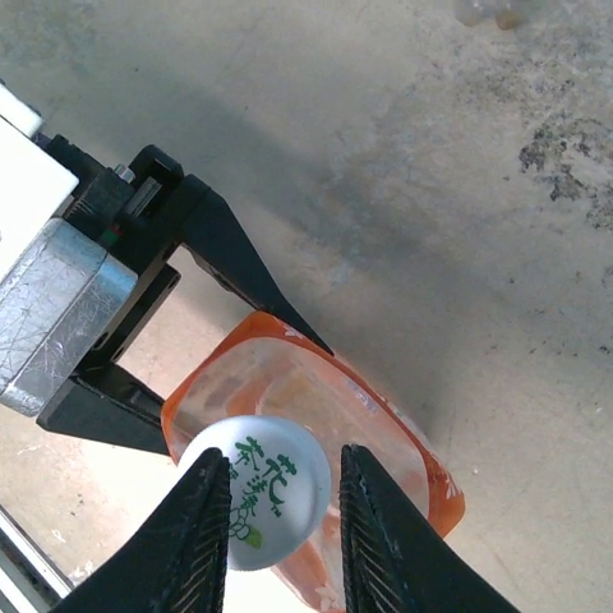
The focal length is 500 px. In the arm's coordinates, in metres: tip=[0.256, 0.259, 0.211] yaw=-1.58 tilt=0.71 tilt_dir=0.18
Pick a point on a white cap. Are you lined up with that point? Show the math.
White cap: at (281, 471)
Going straight down, the gripper lands at: (298, 466)
Error right in the picture ≈ -0.004 m
Error up in the picture ≈ -0.001 m
Picture right, in the arm's axes = (cos(yaw), sin(yaw)) = (cos(-1.58), sin(-1.58)) = (-0.009, -1.000)
Picture up, in the arm's axes = (-sin(yaw), cos(yaw)) = (1.000, -0.009)
Move = error right * picture right + error up * picture up = -0.004 * (-0.009, -1.000) + (-0.001) * (1.000, -0.009) = (-0.001, 0.004) m
New position = tip + move = (0.256, 0.259) + (-0.001, 0.004) = (0.255, 0.263) m
Distance to move = sqrt((-0.001)^2 + 0.004^2) = 0.004 m
Lined up (within 0.02 m)? 0.004 < 0.02, so yes
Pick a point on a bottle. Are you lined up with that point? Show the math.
Bottle: at (267, 369)
Going straight down, the gripper lands at: (298, 466)
Error right in the picture ≈ -0.019 m
Error up in the picture ≈ 0.026 m
Picture right, in the arm's axes = (cos(yaw), sin(yaw)) = (cos(-1.58), sin(-1.58)) = (-0.009, -1.000)
Picture up, in the arm's axes = (-sin(yaw), cos(yaw)) = (1.000, -0.009)
Move = error right * picture right + error up * picture up = -0.019 * (-0.009, -1.000) + 0.026 * (1.000, -0.009) = (0.026, 0.019) m
New position = tip + move = (0.256, 0.259) + (0.026, 0.019) = (0.282, 0.278) m
Distance to move = sqrt(0.026^2 + 0.019^2) = 0.032 m
Lined up (within 0.02 m)? 0.032 >= 0.02, so no
